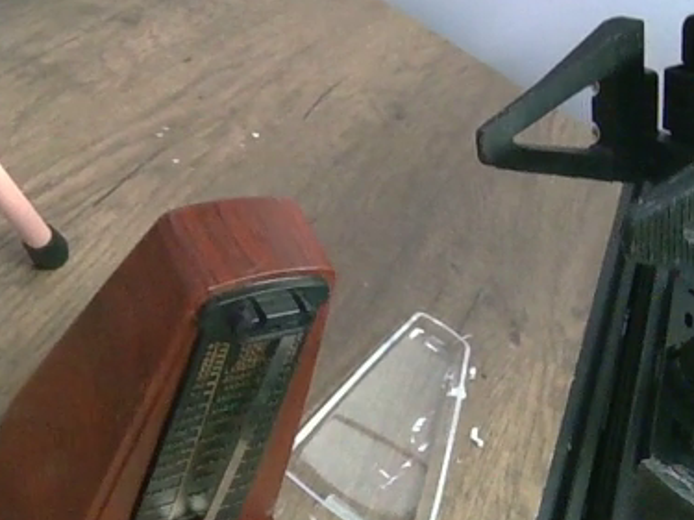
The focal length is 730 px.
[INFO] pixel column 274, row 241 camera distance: 16.8cm.
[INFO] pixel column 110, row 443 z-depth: 18.6cm.
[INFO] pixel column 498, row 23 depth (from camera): 73.6cm.
